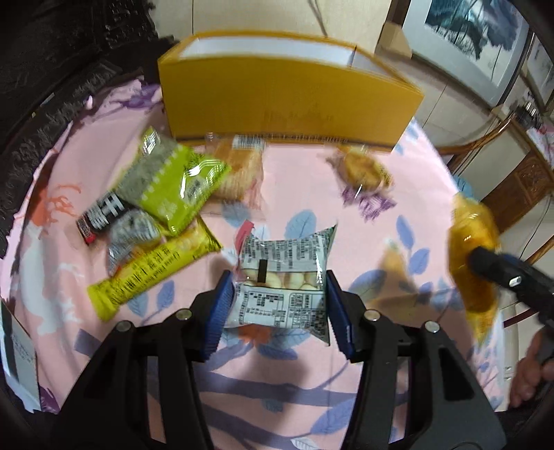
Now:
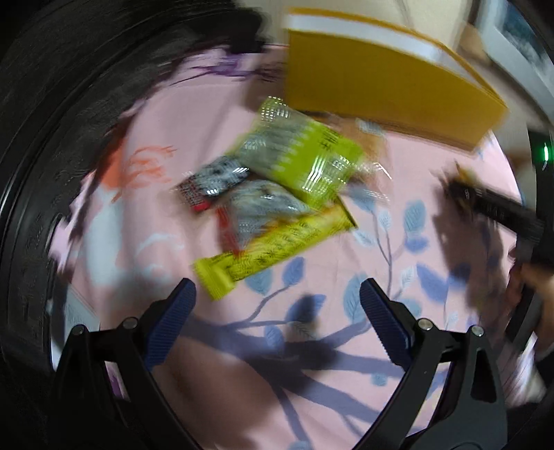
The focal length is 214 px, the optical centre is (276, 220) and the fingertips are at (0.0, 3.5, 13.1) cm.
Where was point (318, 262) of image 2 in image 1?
[186, 285]
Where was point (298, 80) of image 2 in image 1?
[174, 107]
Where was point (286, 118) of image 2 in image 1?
[158, 147]
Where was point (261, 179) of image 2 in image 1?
[135, 208]
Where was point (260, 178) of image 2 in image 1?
[134, 208]
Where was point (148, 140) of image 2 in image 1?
[63, 178]
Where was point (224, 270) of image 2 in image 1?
[106, 295]
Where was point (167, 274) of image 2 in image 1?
[69, 299]
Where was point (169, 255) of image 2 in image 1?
[71, 283]
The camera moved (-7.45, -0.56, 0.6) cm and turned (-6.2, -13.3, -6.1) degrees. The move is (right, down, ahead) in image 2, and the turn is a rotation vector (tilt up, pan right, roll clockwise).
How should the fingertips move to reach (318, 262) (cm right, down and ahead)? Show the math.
Match in image 1: (186, 285)
Lens distortion: too large to triangulate
Depth by eye ≈ 17.5 cm
Right of the camera = (x - centre x) · depth / focal length = (318 - 276) · 17.5 / 214 = 3.4 cm
Down from the camera = (y - centre y) · depth / focal length = (262 - 220) · 17.5 / 214 = 3.4 cm
Offset = (right, down, depth) - fingertips = (3.4, 3.4, 17.5) - (0.0, 3.5, 13.1) = (3.4, -0.1, 4.4) cm
Between the fingers? no
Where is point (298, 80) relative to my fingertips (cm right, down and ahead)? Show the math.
Match in image 1: (174, 107)
Lens distortion: too large to triangulate
Depth by eye ≈ 18.9 cm
Right of the camera ≈ 2.4 cm
Down from the camera ≈ -14.8 cm
Offset = (right, down, depth) - fingertips = (2.4, -14.8, 18.9) - (0.0, 3.5, 13.1) = (2.4, -18.3, 5.8) cm
Between the fingers? no
